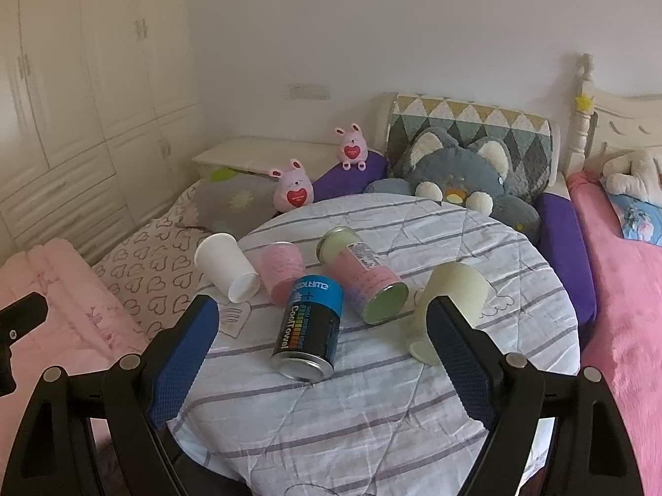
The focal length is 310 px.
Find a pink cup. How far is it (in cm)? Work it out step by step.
Location: (279, 265)
Opposite edges: (262, 281), (303, 263)
Size in the image = sqrt((303 - 262)**2 + (281 - 263)**2) = 45 px
True size ~ 5.9 cm
Distance = focal length * true size / size in the image = 310 * 5.9 / 45 = 40.6 cm
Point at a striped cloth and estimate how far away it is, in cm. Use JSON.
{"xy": [381, 441], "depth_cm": 23.0}
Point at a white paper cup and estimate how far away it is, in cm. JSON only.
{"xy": [219, 259], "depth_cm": 39.9}
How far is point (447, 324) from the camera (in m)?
0.09
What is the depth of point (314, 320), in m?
0.30
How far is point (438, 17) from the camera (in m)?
0.99
